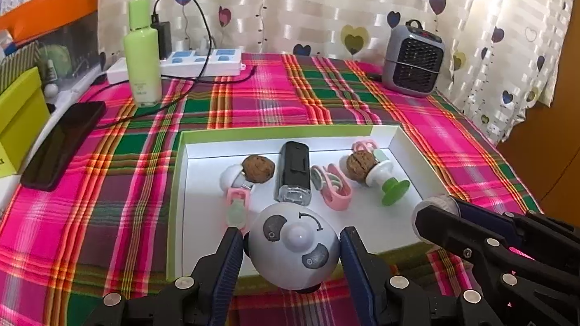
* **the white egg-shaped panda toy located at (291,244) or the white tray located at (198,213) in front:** white egg-shaped panda toy
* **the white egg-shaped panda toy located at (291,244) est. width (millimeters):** 44
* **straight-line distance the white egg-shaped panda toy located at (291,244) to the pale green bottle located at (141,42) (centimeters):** 30.5
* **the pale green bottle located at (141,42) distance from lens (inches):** 9.8
